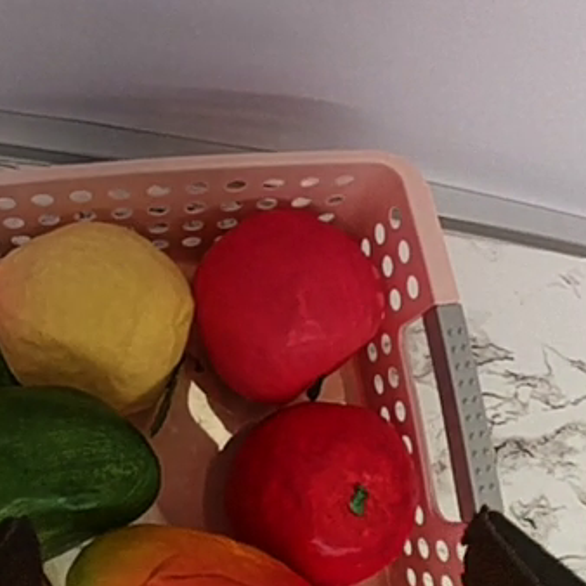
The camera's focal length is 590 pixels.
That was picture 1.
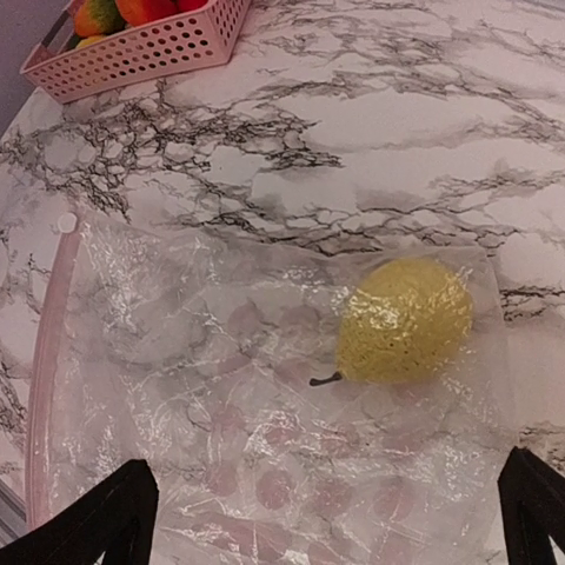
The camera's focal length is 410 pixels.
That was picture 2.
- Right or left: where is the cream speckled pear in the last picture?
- right
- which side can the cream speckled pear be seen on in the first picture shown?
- left
